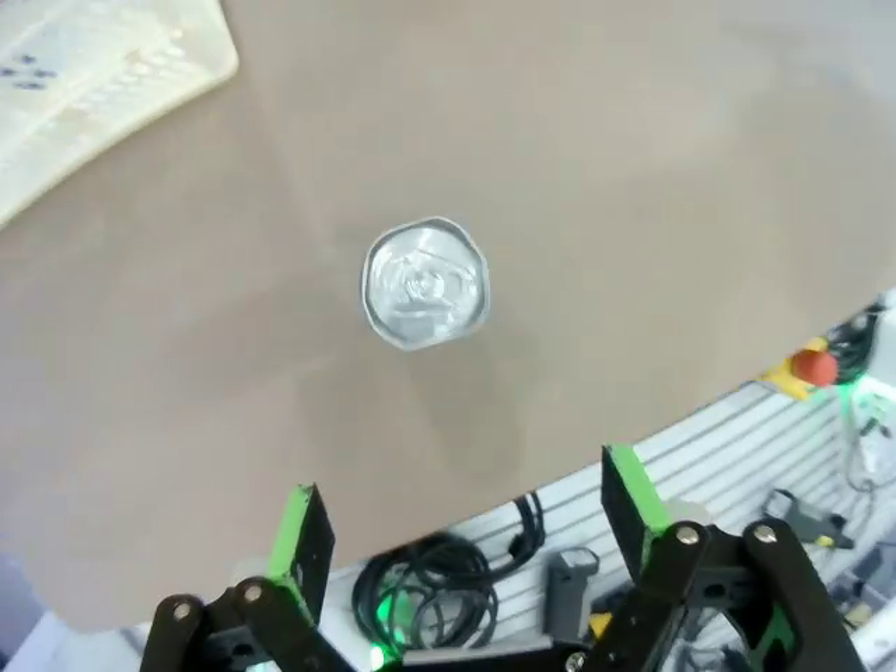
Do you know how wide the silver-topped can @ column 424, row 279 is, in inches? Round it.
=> I'd say 2 in.
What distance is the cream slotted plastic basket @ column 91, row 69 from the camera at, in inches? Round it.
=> Roughly 10 in from the viewpoint.
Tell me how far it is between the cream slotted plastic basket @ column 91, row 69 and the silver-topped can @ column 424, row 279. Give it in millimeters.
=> Just about 317 mm.
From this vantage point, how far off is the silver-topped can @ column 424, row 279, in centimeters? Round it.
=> That's 19 cm.
